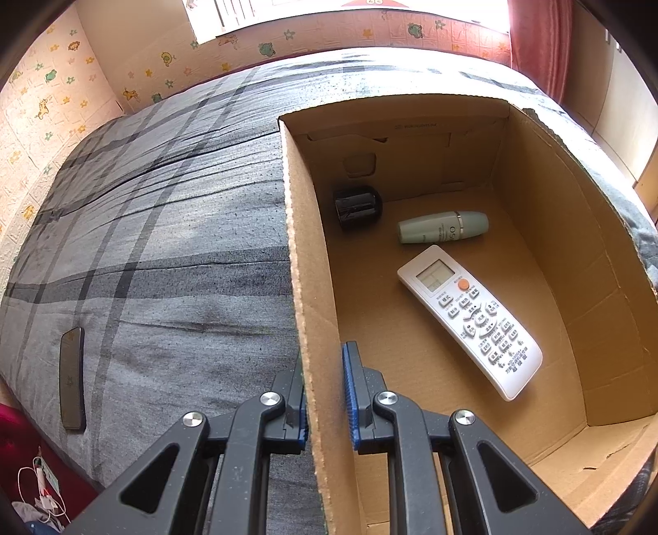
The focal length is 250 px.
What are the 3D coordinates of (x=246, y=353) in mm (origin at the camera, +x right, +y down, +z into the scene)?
(-62, 54, 192)

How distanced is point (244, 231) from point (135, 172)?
42.2cm

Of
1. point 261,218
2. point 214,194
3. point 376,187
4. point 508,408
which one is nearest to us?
point 508,408

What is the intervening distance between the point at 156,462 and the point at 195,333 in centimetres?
17.7

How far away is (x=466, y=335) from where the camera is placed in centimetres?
15.2

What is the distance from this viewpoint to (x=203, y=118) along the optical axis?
1.537ft

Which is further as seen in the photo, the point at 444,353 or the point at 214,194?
the point at 214,194

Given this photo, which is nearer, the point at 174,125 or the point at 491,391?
the point at 491,391

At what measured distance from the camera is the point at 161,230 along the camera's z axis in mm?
292

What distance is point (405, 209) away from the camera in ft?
0.772

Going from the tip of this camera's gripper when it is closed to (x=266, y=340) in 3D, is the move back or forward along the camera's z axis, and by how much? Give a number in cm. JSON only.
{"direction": "forward", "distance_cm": 6.5}

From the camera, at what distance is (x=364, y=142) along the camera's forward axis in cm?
18.7

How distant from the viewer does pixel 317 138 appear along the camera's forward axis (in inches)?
6.99

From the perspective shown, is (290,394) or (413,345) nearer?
(290,394)

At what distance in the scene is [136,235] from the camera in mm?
297

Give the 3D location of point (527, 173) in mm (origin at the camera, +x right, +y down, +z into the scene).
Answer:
(190, -105, 163)

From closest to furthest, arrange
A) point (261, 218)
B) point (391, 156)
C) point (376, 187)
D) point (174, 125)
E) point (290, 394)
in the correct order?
point (290, 394), point (391, 156), point (376, 187), point (261, 218), point (174, 125)

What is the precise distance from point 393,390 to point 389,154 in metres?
0.194

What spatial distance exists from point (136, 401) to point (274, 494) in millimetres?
159

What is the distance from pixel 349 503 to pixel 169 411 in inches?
6.99

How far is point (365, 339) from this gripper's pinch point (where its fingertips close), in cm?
6.3

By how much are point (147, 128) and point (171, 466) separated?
0.919 metres

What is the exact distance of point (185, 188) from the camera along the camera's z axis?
330mm

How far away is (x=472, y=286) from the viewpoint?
16.9 centimetres

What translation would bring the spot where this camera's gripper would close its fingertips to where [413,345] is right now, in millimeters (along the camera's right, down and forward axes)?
(66, 9, 46)

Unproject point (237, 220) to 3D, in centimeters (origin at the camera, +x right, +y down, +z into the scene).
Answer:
(-9.8, -7.3, 26.9)

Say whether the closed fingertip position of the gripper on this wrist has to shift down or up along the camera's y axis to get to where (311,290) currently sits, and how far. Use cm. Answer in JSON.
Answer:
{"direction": "up", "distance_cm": 3.3}
